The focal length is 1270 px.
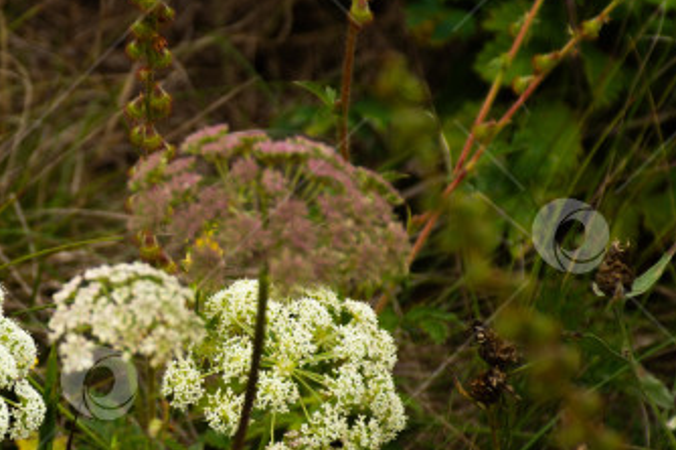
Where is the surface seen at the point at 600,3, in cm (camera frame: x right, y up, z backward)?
(79, 67, -396)

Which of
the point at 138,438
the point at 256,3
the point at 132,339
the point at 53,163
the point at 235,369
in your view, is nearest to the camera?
the point at 132,339

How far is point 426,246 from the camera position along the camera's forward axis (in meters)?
3.77

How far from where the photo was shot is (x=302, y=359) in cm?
215

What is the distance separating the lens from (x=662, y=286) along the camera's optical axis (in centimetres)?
373

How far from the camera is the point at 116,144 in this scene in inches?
174

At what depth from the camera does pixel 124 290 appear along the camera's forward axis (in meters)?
1.64

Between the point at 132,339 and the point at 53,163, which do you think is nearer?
the point at 132,339

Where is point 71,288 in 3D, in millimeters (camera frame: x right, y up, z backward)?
(-357, -85, -1677)

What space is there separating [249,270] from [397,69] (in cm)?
34

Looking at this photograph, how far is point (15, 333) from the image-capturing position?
6.63 ft

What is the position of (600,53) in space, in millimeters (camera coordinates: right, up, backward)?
(764, 501, -3835)

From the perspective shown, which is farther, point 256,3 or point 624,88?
point 256,3

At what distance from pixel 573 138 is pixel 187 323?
2169 millimetres

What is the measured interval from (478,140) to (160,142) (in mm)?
906

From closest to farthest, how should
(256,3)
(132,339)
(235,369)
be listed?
1. (132,339)
2. (235,369)
3. (256,3)

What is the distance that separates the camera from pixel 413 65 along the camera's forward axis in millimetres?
4409

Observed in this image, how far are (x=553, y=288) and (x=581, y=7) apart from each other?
1188mm

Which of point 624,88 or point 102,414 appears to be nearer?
point 102,414

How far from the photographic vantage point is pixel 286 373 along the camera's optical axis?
7.05ft

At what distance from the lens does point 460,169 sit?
2817 millimetres

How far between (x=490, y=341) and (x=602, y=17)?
0.86m

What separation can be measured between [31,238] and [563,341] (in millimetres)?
1611
